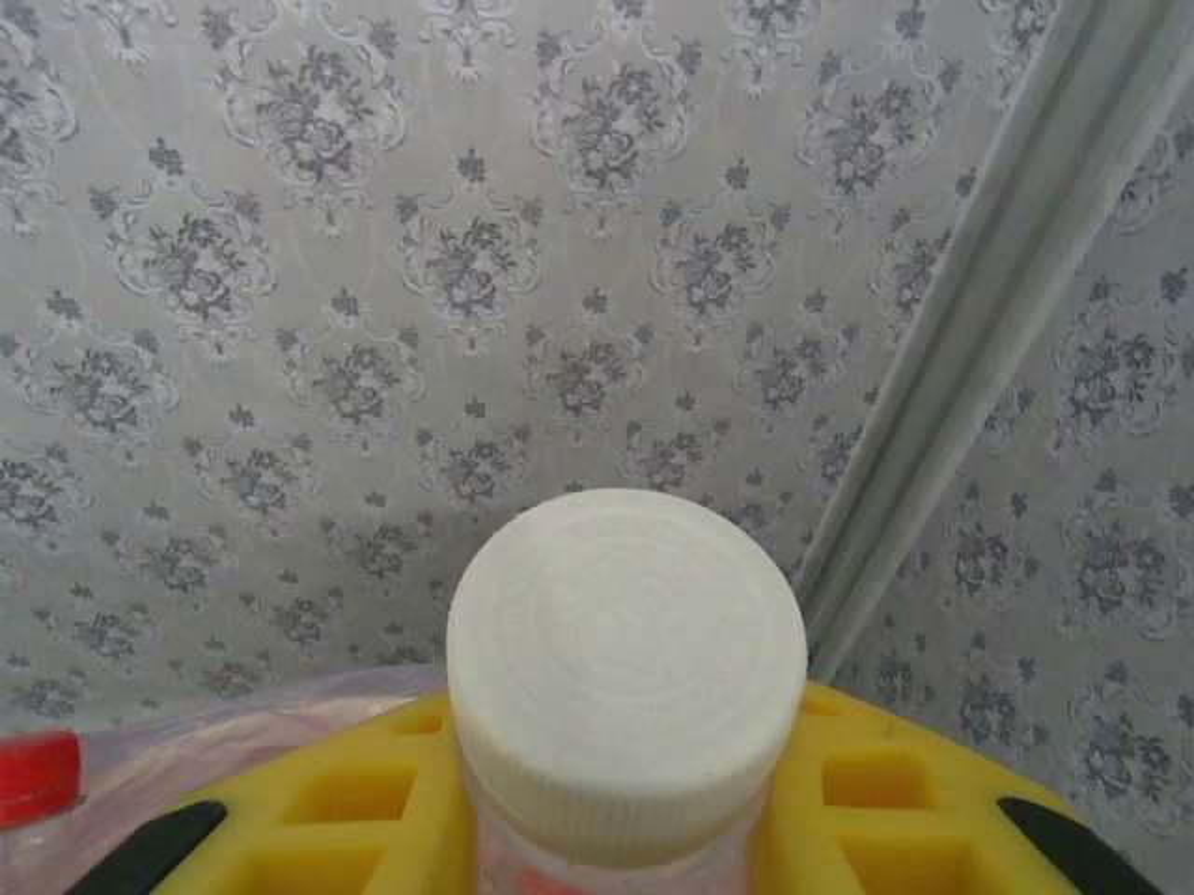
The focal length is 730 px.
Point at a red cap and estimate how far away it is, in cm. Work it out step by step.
Pixel: (40, 763)
Endpoints: (40, 733), (40, 817)
Span in the image = 817 − 733 = 84 px
Physical span ≈ 2.1 cm
Depth = focal length × physical span ÷ span in the image = 730 × 2.1 ÷ 84 = 18.2 cm
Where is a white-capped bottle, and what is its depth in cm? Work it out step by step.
Pixel: (627, 653)
Endpoints: (450, 691), (801, 691)
Span in the image = 801 − 450 = 351 px
Physical span ≈ 3.1 cm
Depth = focal length × physical span ÷ span in the image = 730 × 3.1 ÷ 351 = 6.4 cm
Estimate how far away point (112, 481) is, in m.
0.376
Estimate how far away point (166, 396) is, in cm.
34.8
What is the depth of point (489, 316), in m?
0.349
